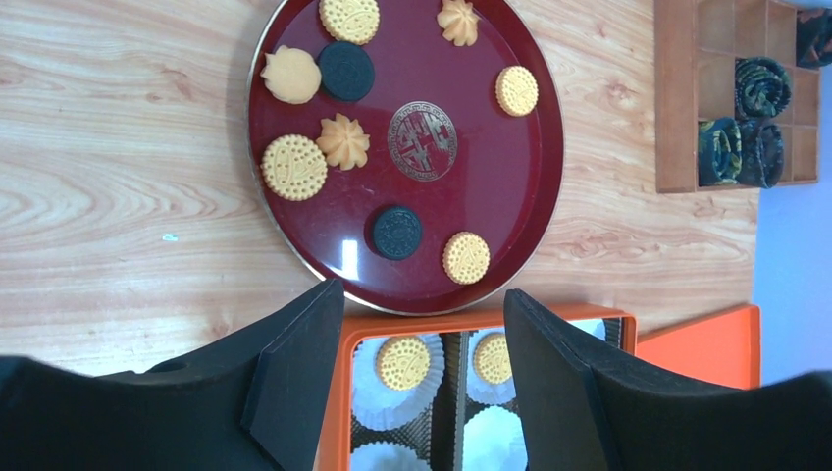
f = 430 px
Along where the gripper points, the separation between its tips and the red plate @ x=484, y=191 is 0.220m.
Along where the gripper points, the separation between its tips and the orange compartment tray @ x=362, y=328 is 0.069m.
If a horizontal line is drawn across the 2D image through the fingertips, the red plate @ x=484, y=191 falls above it.
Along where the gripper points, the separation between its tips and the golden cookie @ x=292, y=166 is 0.160m.
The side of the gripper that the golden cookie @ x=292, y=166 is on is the left.
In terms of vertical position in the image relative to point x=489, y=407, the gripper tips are further up.
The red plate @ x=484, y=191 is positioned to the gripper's right.
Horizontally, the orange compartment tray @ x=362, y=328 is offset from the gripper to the left.
